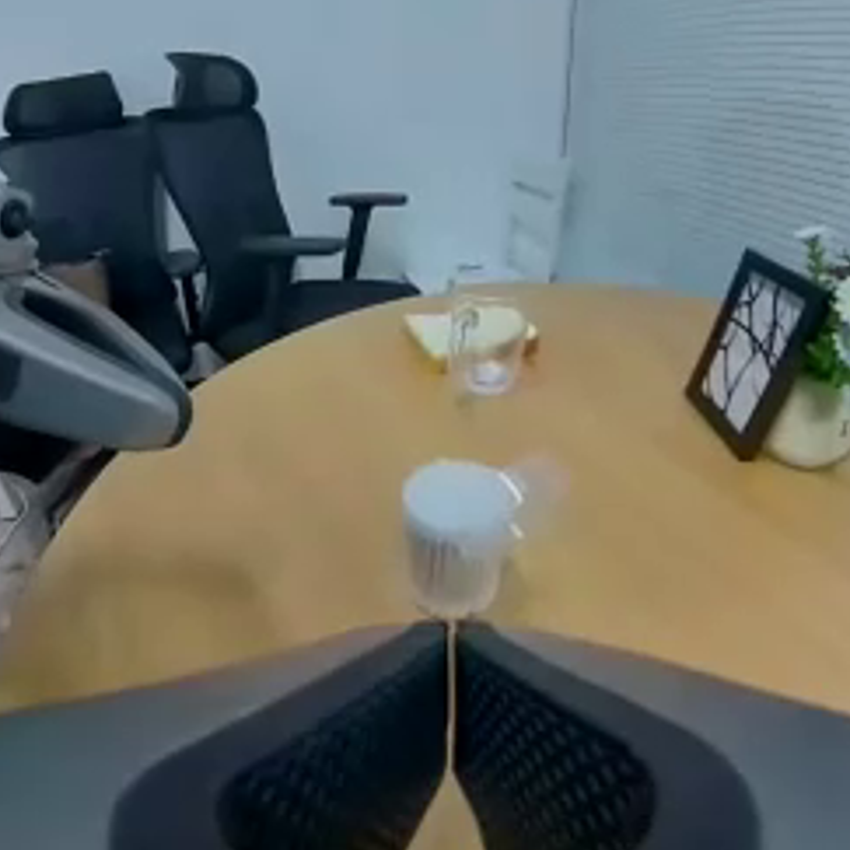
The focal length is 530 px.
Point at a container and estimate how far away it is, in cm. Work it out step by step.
Position in the image: (459, 529)
Edges: (407, 540), (512, 540)
Span in pixels = 512 - 407 = 105 px
Physical span: about 5.1 cm
Distance = focal length * physical span / span in pixels = 530 * 5.1 / 105 = 25.7 cm
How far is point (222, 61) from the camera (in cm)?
130.2
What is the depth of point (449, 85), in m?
1.634
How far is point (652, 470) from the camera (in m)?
0.404
